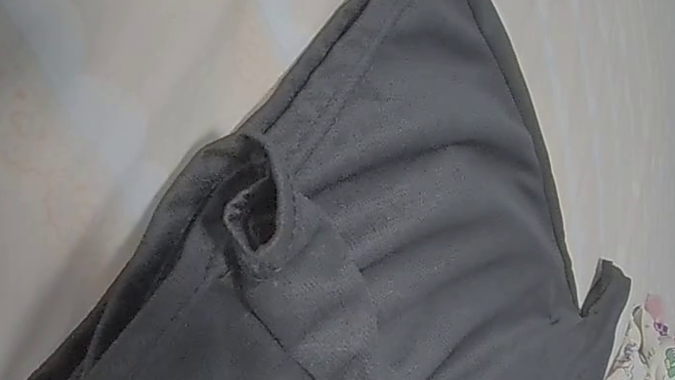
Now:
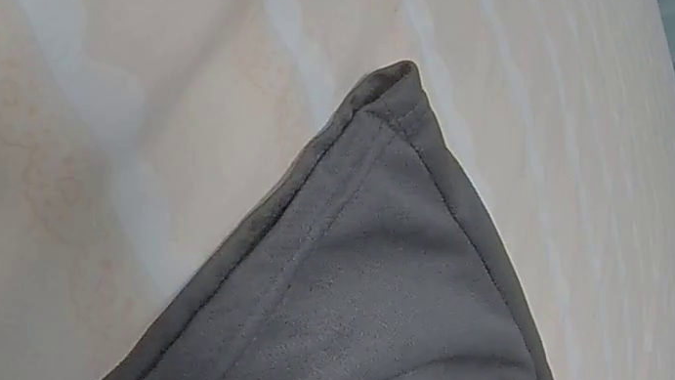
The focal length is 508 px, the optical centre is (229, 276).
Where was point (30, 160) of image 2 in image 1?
out of view
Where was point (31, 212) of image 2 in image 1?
out of view
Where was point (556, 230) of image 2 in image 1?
[558, 64]
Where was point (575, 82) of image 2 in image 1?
out of view
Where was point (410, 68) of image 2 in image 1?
out of view
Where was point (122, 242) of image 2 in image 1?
[264, 13]
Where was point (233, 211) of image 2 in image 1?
[332, 1]
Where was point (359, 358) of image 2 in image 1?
[419, 125]
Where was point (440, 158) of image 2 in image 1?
out of view
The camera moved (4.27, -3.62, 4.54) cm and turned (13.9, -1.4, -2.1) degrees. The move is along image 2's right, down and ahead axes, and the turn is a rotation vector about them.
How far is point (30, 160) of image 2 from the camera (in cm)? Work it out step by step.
Same point in image 1: out of view, so can't triangulate
Depth by eye: about 10.6 cm
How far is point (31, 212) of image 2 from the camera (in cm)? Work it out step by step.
Same point in image 1: out of view, so can't triangulate
Depth by eye: about 10.6 cm
